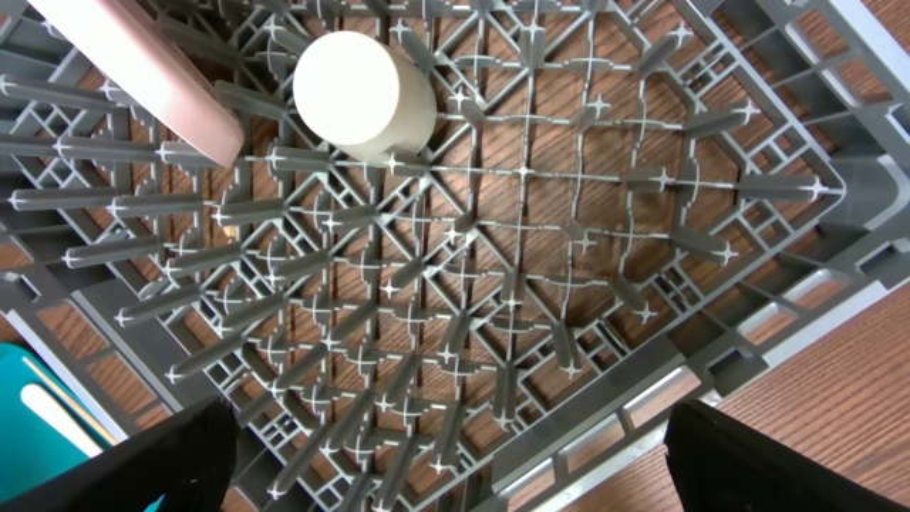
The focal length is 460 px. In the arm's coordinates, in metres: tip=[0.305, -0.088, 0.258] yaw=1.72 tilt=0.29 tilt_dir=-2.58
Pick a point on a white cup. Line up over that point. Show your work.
White cup: pixel (364, 100)
Going straight down, the gripper lands at: (495, 247)
Offset right in the picture ~ -0.065 m
Offset up in the picture ~ 0.091 m
Picture right, in the arm's axes = (cos(yaw), sin(yaw)) = (cos(1.72), sin(1.72)) = (-0.149, 0.989)
Picture up, in the arm's axes = (-sin(yaw), cos(yaw)) = (-0.989, -0.149)
Move = offset right * picture right + offset up * picture up = -0.065 * (-0.149, 0.989) + 0.091 * (-0.989, -0.149) = (-0.080, -0.078) m
Goal = tip + move = (0.305, -0.088) + (-0.080, -0.078) = (0.225, -0.166) m
Length of the move = sqrt((-0.080)**2 + (-0.078)**2) = 0.112 m
Lined up before moving (within 0.02 m)? 0.112 >= 0.02, so no
